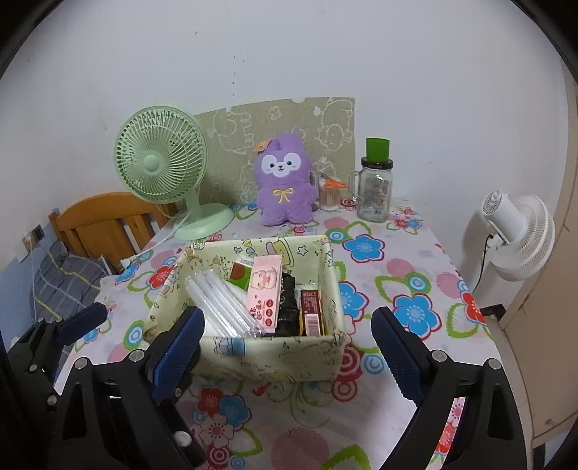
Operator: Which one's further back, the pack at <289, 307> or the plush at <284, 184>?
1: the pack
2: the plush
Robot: 2
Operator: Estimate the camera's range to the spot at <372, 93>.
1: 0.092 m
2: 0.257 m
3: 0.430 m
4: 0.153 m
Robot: 3
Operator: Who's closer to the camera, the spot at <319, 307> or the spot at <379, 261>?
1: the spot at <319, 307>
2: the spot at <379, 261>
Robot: 1
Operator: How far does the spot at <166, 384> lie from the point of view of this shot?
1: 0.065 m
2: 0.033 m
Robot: 1
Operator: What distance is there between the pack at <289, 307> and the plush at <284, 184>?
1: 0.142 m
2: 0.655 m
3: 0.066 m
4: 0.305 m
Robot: 4
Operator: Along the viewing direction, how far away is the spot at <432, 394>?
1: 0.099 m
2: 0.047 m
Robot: 2
